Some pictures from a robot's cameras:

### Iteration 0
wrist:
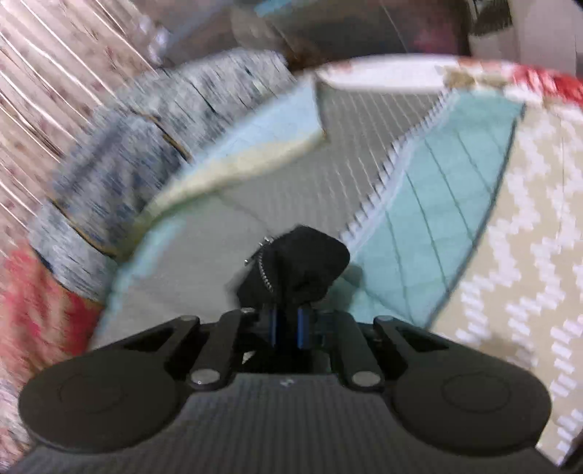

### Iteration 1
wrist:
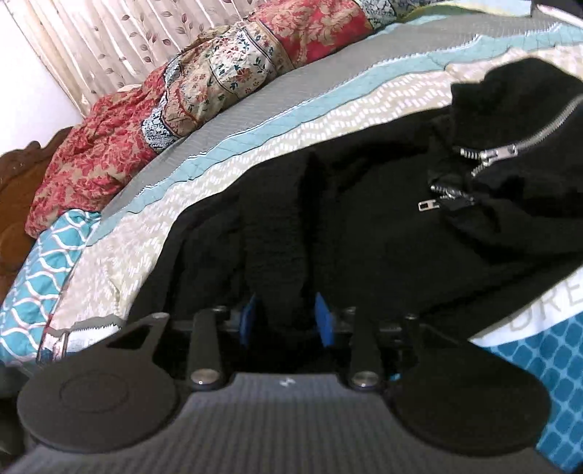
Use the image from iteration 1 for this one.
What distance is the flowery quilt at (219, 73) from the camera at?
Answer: It's 552 mm away.
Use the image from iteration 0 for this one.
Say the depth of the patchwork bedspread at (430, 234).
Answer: Approximately 170 mm.
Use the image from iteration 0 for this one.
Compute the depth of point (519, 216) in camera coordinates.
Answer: It's about 132 mm away.
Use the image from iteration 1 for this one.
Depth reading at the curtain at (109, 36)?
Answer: Depth: 889 mm.
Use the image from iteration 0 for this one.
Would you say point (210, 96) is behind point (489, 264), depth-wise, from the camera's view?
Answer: Yep.
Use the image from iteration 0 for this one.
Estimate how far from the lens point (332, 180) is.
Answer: Its depth is about 257 mm.
